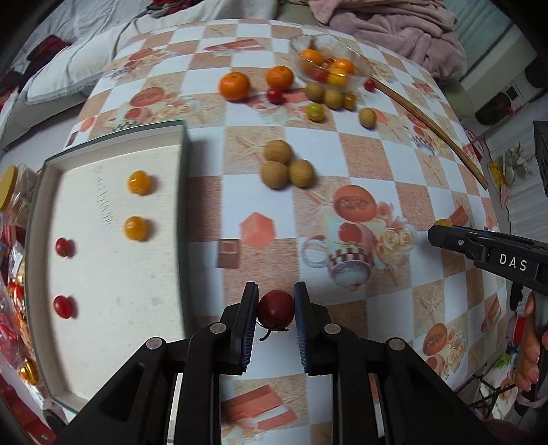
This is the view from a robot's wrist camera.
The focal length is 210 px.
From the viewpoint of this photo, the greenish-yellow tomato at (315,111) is 0.213 m away.
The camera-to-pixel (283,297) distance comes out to 0.116 m.
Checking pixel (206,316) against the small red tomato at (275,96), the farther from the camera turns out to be the small red tomato at (275,96).
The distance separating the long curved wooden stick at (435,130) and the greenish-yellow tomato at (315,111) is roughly 0.257 m.
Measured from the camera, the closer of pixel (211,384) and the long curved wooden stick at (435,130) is pixel (211,384).
